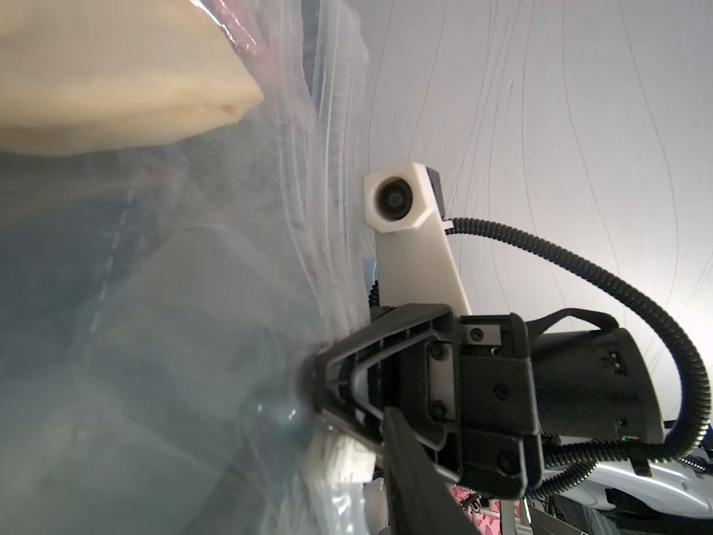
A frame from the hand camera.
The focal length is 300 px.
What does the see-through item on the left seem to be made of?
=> Clear plastic
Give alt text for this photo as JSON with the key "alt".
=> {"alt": "A black robot gripper with a white camera mount at the edge of a clear plastic bag"}
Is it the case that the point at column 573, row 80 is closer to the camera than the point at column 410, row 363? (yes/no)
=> no
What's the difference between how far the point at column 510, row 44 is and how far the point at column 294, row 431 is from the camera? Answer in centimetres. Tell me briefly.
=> The point at column 510, row 44 sits 35.5 centimeters further back.
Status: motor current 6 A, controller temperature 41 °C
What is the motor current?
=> The motor current is 6 A.
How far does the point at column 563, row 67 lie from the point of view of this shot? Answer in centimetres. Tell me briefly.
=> Around 51.8 centimeters.
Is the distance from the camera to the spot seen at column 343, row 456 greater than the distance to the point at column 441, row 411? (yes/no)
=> no
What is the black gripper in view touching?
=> The edge of a clear bag
